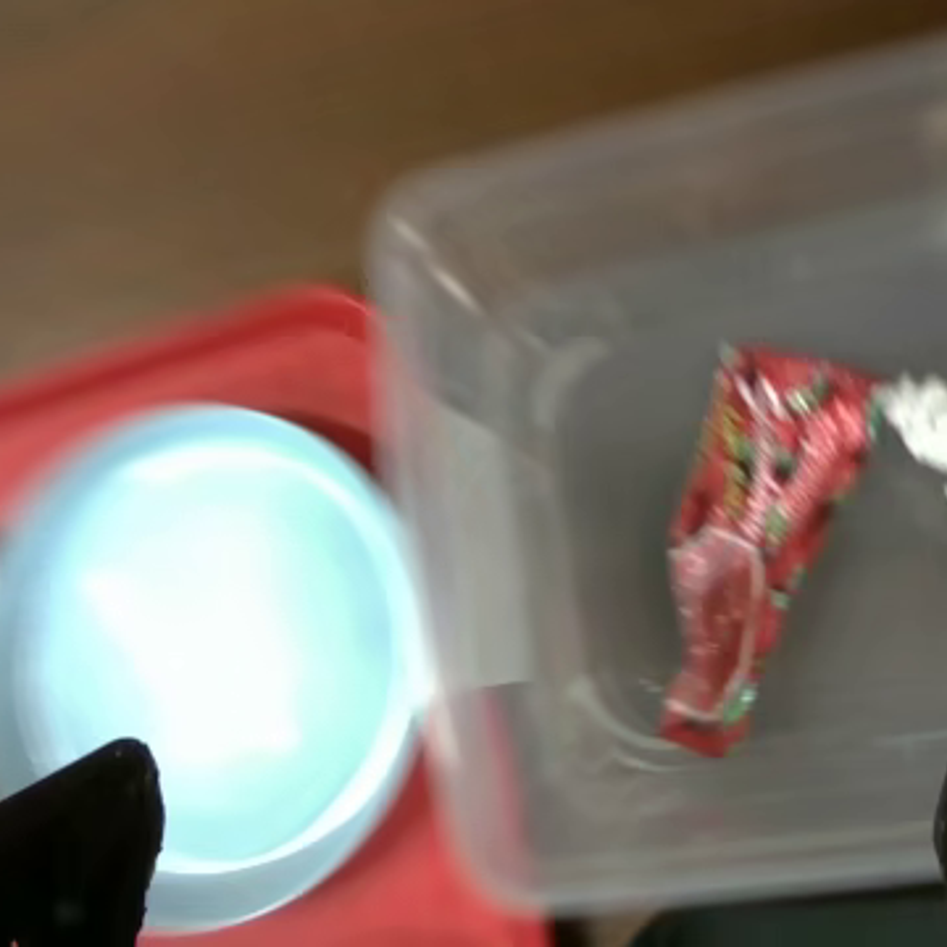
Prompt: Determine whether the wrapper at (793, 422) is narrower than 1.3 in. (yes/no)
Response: no

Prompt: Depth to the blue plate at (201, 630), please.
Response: 30.5 cm

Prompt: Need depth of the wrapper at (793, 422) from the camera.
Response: 26.8 cm

